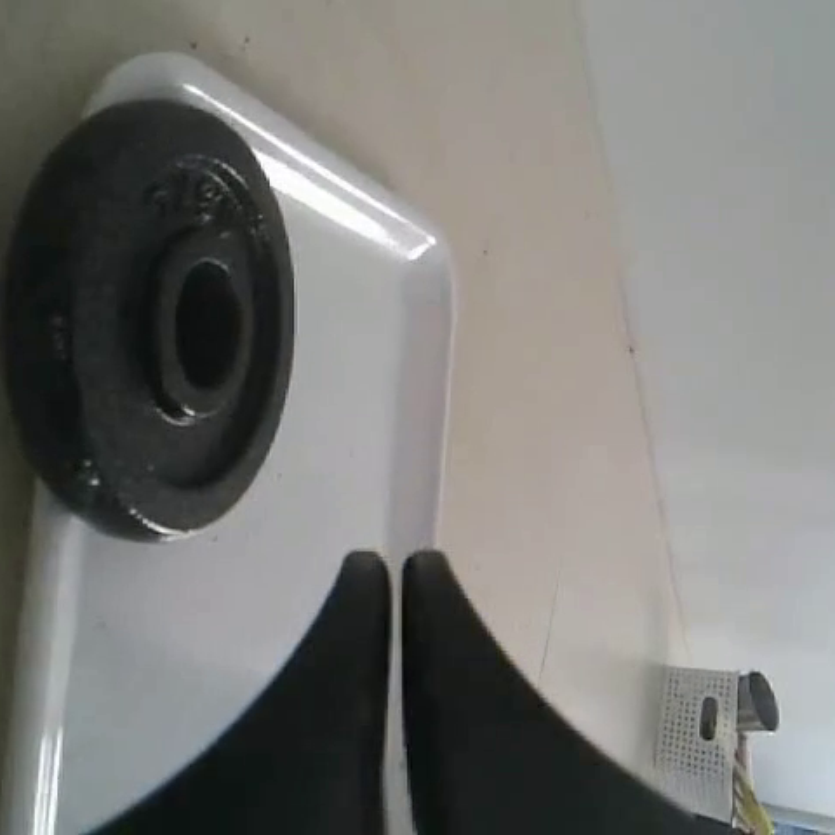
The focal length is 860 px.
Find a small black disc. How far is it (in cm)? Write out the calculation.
Pixel: (146, 305)
Endpoints: (148, 101), (148, 538)
Apparent size = 538 − 101 = 437 px
Real size ≈ 8.2 cm
Depth = focal length × real size / apparent size = 860 × 8.2 / 437 = 16.1 cm
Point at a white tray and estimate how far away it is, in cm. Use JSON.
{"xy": [146, 642], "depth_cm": 19.8}
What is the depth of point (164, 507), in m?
0.166
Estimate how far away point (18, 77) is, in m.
0.165
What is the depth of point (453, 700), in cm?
7.9
